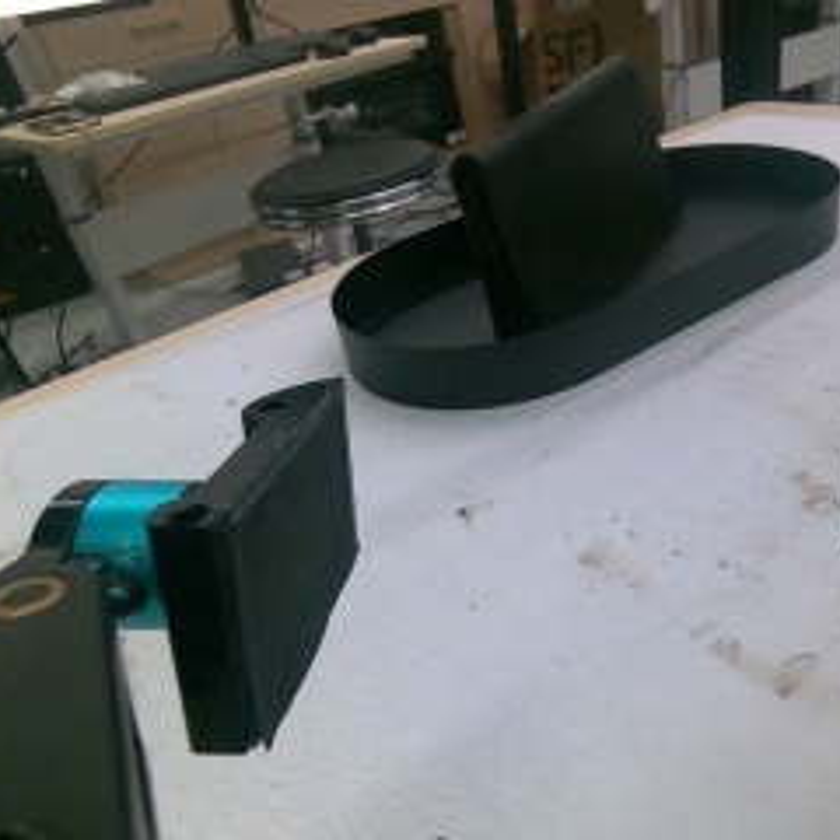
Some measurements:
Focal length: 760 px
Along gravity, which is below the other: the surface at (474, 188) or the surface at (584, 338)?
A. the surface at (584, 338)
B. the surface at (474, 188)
A
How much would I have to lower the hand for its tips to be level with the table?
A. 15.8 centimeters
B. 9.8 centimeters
B
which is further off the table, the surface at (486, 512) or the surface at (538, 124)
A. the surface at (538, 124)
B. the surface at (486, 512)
A
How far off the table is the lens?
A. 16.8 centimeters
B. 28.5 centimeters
A
